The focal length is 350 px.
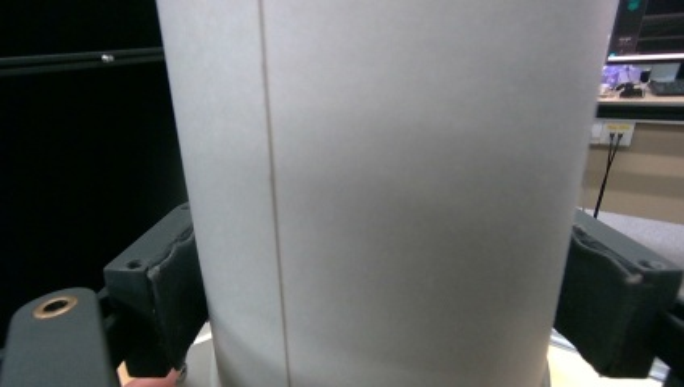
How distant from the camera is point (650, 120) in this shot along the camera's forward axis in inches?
34.25

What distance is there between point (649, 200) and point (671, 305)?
156.5 cm

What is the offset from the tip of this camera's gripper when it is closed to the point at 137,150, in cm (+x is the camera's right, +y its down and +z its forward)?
(-61.1, -13.3, 92.3)

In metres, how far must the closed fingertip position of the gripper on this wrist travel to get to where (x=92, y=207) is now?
1.092

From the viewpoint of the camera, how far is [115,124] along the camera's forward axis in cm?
97.2

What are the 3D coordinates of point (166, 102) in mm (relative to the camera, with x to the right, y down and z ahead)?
(-540, -282, 1084)

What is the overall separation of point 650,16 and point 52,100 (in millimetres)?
1956

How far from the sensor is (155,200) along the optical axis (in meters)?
1.105

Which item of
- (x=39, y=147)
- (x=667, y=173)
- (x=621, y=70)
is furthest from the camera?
(x=621, y=70)

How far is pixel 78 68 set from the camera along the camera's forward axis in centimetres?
88.3

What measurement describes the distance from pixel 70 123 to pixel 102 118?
7.6 cm

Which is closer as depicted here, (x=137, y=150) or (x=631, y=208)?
(x=137, y=150)

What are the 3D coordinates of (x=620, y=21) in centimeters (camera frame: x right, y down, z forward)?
(107.1, -65.8, 133.5)

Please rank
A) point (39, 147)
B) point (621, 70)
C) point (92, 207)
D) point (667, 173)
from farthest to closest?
point (621, 70), point (667, 173), point (92, 207), point (39, 147)

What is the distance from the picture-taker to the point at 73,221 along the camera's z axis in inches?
36.39

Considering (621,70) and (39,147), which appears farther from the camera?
(621,70)

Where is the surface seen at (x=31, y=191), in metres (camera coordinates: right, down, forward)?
(-0.750, -0.005, 0.843)

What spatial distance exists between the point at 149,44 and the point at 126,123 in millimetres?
241

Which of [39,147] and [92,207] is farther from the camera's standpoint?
[92,207]

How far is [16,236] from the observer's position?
0.835 meters

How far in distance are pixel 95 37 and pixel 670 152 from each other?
1.772 m

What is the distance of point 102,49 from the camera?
3.026 feet

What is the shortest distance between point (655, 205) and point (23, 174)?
1911 mm

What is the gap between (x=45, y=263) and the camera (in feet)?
2.914

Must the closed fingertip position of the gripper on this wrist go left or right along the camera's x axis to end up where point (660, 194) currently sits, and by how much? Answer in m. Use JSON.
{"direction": "right", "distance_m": 1.102}

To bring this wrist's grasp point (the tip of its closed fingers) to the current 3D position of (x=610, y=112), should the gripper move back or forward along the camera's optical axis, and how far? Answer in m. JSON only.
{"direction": "forward", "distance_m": 0.796}

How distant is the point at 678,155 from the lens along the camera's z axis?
1152 millimetres
